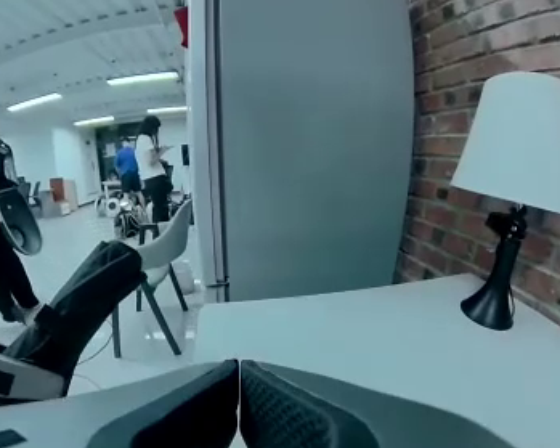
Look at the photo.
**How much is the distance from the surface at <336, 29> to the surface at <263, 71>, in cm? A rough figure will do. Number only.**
20

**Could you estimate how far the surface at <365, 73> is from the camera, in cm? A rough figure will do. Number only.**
52

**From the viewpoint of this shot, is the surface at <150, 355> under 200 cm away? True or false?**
True.

